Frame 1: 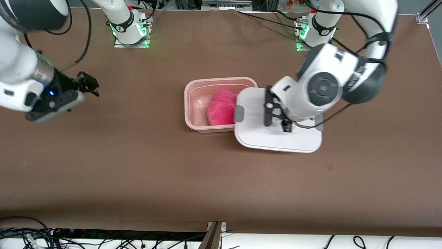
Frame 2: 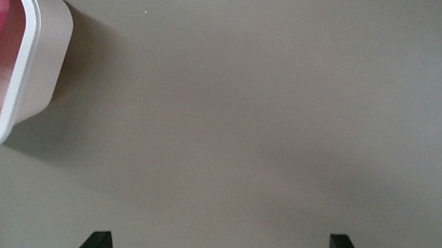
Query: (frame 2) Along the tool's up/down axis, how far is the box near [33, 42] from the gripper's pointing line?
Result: Up: 10.6 cm.
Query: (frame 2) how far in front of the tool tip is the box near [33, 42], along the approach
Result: 26.4 cm.
